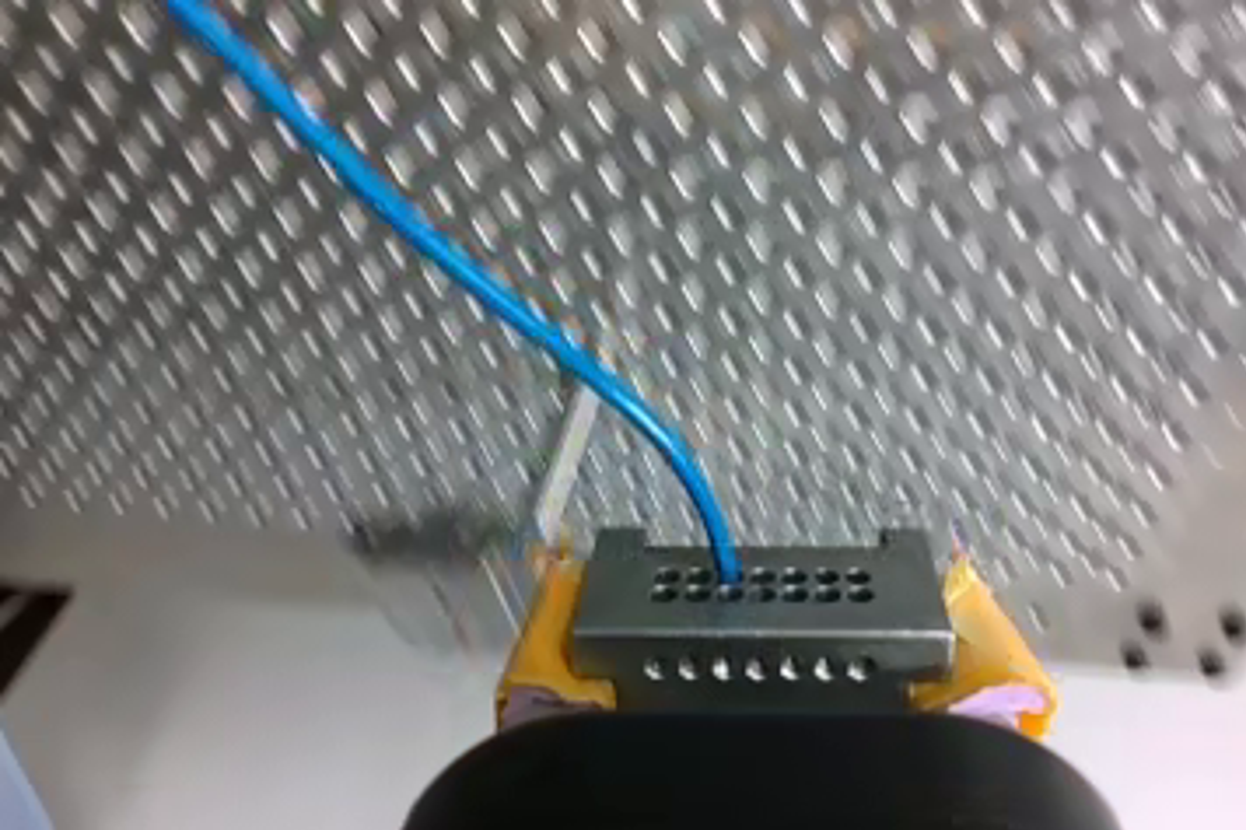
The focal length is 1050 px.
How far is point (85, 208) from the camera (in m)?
0.318
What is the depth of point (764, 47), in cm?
25.4
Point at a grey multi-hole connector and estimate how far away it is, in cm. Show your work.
Position in the image: (810, 639)
Opposite edges: (575, 619), (946, 619)
Apparent size = 946 - 575 = 371 px
True size ~ 4.3 cm
Distance from the camera = focal length * true size / apparent size = 1050 * 4.3 / 371 = 12.2 cm
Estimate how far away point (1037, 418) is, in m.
0.336
